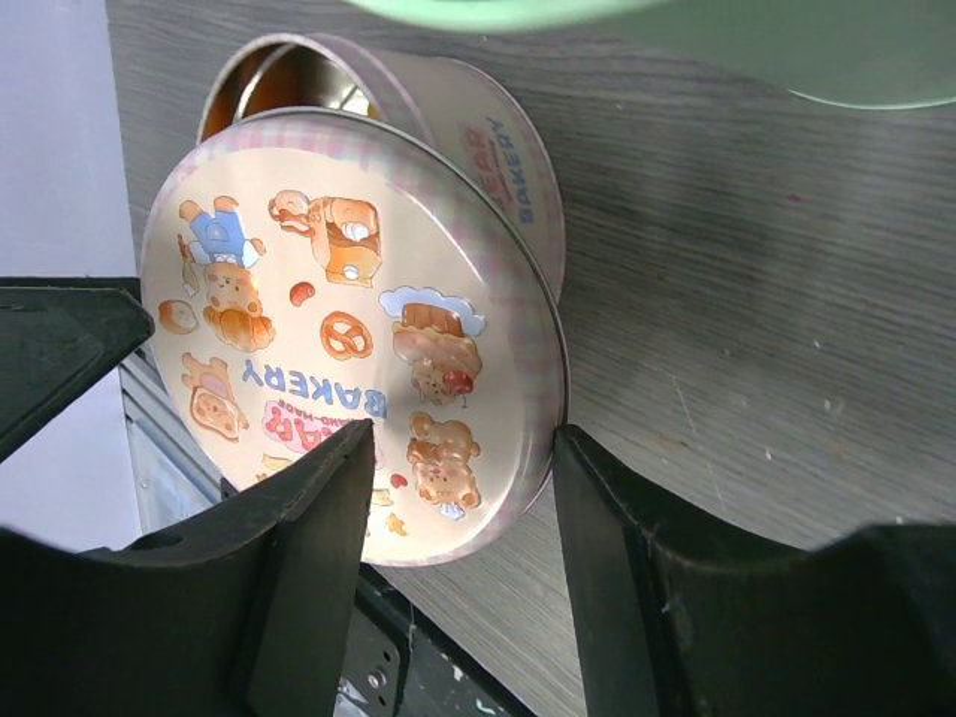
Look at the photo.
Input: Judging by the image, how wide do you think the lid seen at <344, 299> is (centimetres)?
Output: 12.1
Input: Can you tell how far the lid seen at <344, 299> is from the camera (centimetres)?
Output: 14.2
